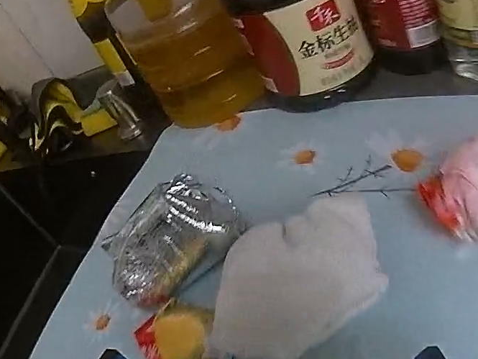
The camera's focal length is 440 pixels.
**Question:** Does the white crumpled tissue fit in 2 inches of space side to side? Answer yes or no.
**Answer:** No

**Question:** What is the distance between the camera and the pink-red wrapper? Reply in plain English.
**Answer:** I'd say 7.6 inches.

